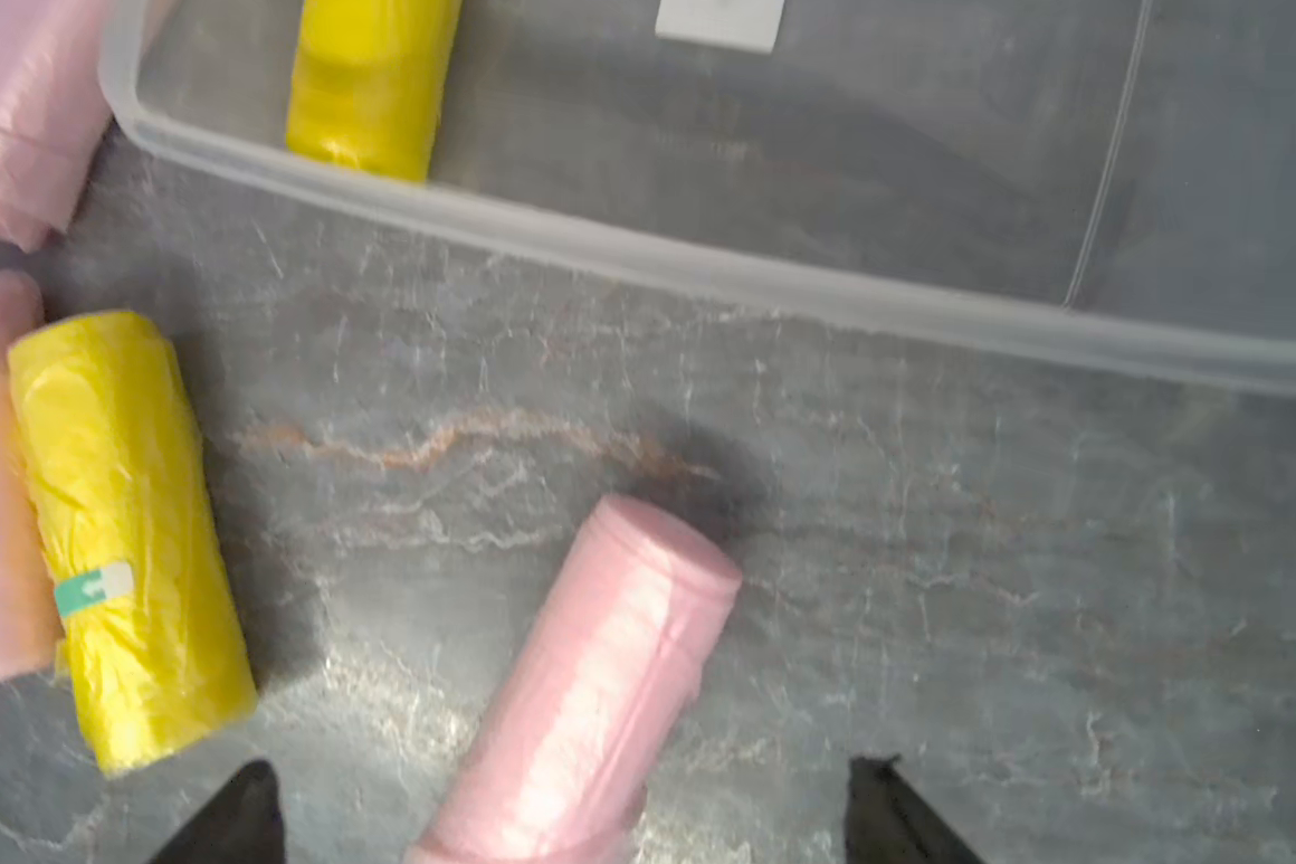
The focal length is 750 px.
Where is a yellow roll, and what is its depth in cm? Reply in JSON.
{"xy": [159, 664], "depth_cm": 24.0}
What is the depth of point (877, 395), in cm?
23.9
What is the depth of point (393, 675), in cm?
26.9
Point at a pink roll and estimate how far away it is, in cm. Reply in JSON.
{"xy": [523, 851], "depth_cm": 20.9}
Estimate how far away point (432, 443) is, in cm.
26.9
